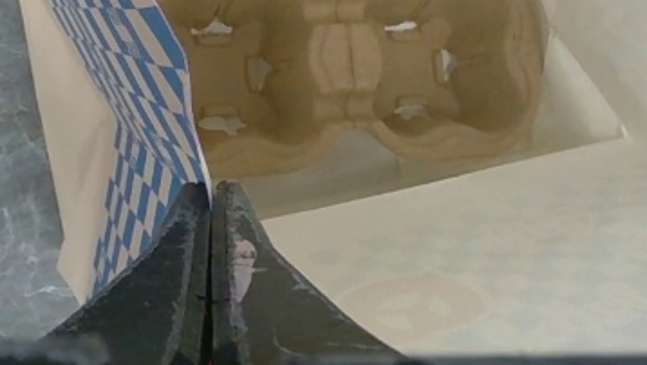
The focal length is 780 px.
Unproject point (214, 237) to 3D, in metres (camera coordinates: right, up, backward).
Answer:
(-0.016, -0.008, -0.113)

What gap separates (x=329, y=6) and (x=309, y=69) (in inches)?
1.31

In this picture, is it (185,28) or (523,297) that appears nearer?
(523,297)

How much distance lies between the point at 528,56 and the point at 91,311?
361 millimetres

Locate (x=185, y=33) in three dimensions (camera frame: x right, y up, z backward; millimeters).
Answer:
(-70, 75, -384)

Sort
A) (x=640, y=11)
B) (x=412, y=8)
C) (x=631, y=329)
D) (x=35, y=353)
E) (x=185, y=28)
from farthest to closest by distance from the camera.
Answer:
(x=412, y=8) > (x=185, y=28) > (x=640, y=11) > (x=631, y=329) > (x=35, y=353)

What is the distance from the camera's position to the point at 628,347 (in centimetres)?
26.4

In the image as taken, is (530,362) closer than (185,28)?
Yes

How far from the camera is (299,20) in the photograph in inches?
14.84

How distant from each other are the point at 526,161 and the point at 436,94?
66 mm

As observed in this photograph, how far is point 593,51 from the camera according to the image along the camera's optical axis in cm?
38.7

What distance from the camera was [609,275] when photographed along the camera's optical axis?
300mm

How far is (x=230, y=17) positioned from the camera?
0.381 metres

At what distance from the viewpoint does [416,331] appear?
0.898ft

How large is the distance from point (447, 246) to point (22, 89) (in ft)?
0.691

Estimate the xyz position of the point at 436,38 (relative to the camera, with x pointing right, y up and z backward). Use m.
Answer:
(0.060, 0.079, -0.432)

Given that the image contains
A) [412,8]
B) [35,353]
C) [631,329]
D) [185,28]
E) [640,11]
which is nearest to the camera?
[35,353]

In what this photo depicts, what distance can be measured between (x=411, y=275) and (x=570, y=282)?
0.056 metres

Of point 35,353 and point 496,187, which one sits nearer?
point 35,353

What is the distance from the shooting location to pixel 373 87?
1.255 ft

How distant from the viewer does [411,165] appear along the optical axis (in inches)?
17.06

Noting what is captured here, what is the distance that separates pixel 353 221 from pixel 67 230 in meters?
0.138

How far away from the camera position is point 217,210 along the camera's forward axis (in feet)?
0.414
